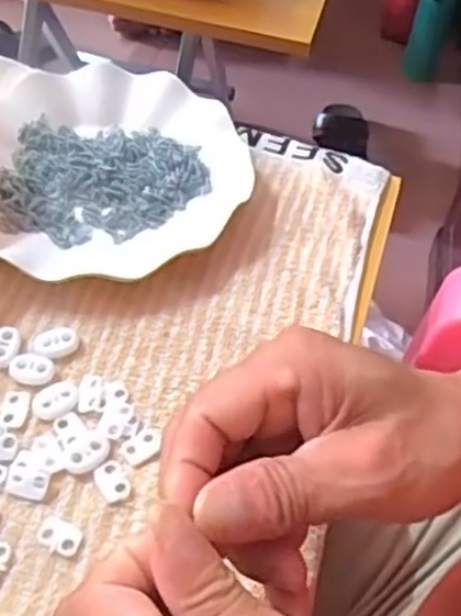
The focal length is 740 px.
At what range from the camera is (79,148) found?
46.6cm

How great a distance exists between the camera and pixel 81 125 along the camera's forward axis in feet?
1.609

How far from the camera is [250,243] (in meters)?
0.447

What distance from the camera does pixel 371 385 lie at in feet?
0.866

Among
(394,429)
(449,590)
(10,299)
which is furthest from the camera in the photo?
(10,299)

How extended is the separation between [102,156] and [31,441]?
187 mm

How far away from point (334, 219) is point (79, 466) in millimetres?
212

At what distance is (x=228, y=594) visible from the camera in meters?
0.237

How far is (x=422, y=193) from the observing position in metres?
1.321

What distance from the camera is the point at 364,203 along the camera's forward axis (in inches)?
18.74

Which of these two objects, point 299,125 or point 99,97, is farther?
point 299,125

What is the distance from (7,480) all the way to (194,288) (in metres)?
0.138

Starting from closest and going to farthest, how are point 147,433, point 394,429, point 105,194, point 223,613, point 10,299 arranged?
point 223,613 → point 394,429 → point 147,433 → point 10,299 → point 105,194

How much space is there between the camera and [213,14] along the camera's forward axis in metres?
0.597

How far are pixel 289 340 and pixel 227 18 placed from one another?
41.6cm

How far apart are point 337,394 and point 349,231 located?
0.207m

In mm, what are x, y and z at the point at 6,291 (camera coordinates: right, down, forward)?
(-123, -10, 409)

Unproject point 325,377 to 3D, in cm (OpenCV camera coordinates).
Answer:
(3.3, 2.3, 26.3)

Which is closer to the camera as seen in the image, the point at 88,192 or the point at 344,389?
the point at 344,389

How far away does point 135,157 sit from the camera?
1.528ft

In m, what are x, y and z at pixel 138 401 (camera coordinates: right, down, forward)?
(-0.045, 0.045, 0.378)

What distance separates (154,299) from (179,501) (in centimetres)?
17.3

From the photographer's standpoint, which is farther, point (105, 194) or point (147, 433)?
point (105, 194)
